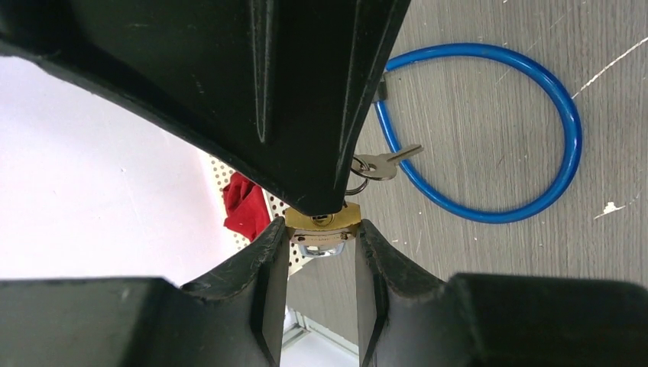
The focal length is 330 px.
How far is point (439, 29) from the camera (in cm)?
33.3
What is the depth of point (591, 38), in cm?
25.0
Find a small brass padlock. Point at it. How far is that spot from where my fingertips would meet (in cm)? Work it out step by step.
Where the fingertips would meet: pixel (318, 225), depth ≈ 14.9 cm
Small brass padlock: pixel (322, 232), depth ≈ 12.9 cm
Forward = object depth - fingertip depth = 12.9 - 14.9 = -2.0 cm
Right of the fingertips ≈ 0.2 cm
Down from the fingertips ≈ 0.1 cm
Total distance = √(forward² + right² + down²) = √((-2.0)² + 0.2² + 0.1²) = 2.0 cm
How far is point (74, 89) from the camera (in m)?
0.537
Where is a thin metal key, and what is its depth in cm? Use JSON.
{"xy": [383, 162], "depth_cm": 11.1}
